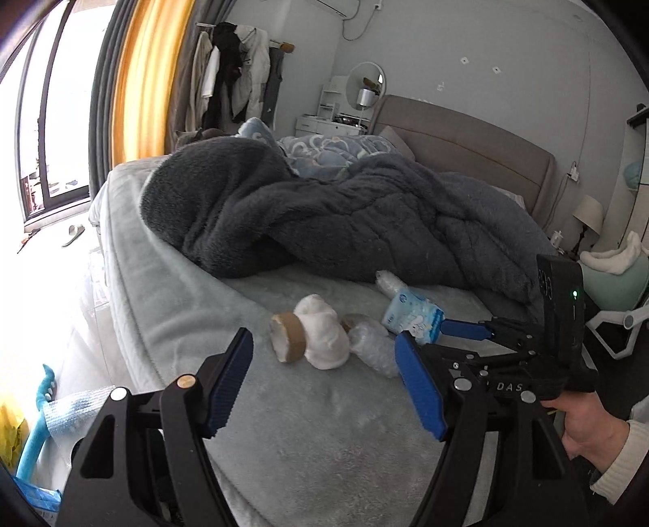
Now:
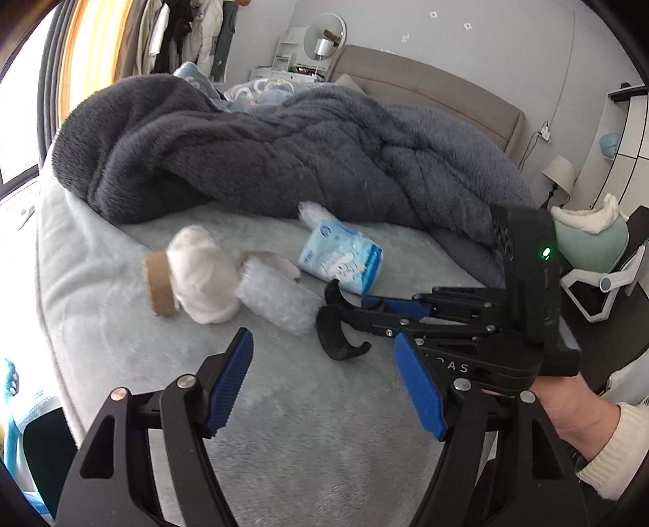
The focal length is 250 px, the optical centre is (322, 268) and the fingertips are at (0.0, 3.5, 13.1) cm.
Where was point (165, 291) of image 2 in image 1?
[300, 345]
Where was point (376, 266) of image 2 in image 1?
[439, 326]
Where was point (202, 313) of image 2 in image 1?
[324, 362]
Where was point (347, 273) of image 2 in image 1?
[419, 331]
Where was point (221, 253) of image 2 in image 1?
[337, 317]
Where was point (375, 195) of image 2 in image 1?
[434, 263]
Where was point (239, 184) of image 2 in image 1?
[332, 256]
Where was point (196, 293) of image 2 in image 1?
[327, 348]
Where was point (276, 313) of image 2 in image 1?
[379, 362]
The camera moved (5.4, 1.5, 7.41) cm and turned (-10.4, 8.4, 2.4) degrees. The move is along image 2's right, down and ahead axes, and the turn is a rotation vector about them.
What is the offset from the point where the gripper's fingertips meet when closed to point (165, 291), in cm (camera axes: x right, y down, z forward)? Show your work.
Same point in image 1: (300, 345)
Lens distortion: too large to triangulate
Depth ≈ 13.8 cm
Right of the camera ≈ -10.2 cm
Down from the camera ≈ 1.5 cm
Offset = (right, down, depth) − fingertips = (-10.2, 1.5, 13.8) − (0.0, 3.5, 13.1) = (-10.2, -2.0, 0.7) cm
If I closed now, would that point be between the fingertips? no
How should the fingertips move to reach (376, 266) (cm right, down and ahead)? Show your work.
Same point in image 1: (439, 326)
Lens distortion: too large to triangulate
Depth ≈ 23.9 cm
Right of the camera = (x − centre x) × depth / focal length = (376 − 322) × 23.9 / 250 = 5.2 cm
Down from the camera = (y − centre y) × depth / focal length = (266 − 268) × 23.9 / 250 = -0.2 cm
Offset = (right, down, depth) − fingertips = (5.2, -0.2, 23.9) − (0.0, 3.5, 13.1) = (5.2, -3.7, 10.8) cm
If I closed now, would that point be between the fingertips? no
